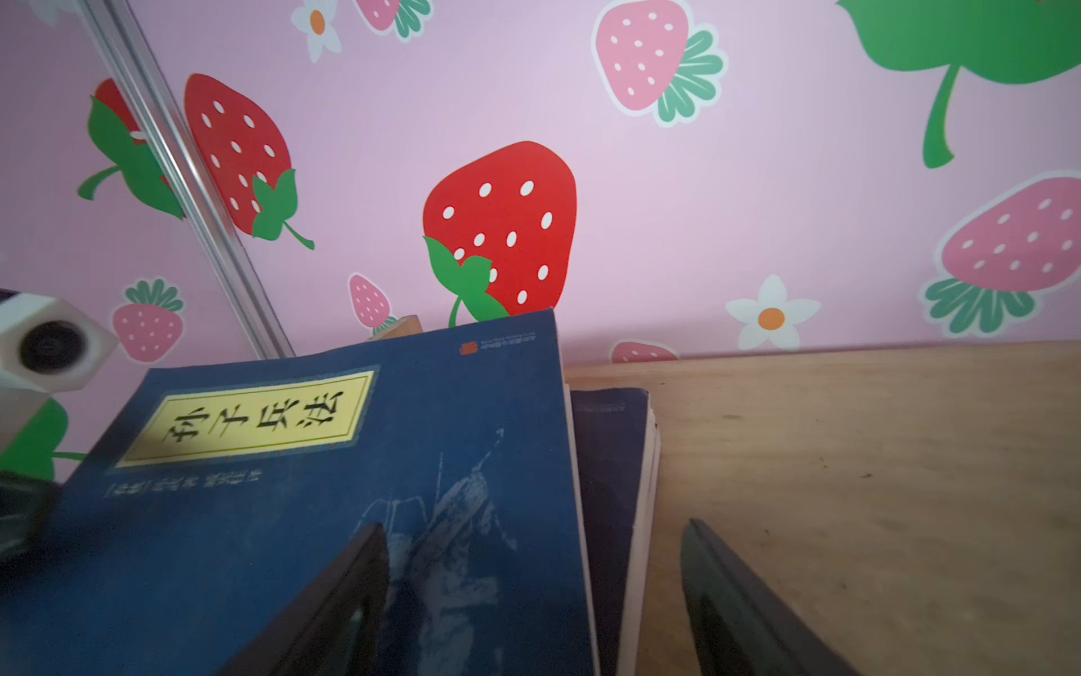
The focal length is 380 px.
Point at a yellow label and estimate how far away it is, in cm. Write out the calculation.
Location: (306, 414)
Edges: (140, 433), (363, 406)
Size in pixels = √((363 − 140)² + (433 − 406)²) = 225 px
Physical size ≈ 8.7 cm
Depth = focal length × physical size ÷ size in pixels = 380 × 8.7 ÷ 225 = 14.7 cm
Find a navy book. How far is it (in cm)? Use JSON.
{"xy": [249, 461], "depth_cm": 12.7}
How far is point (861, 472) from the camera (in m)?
0.139
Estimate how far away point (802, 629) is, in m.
0.062
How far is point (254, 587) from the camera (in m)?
0.096
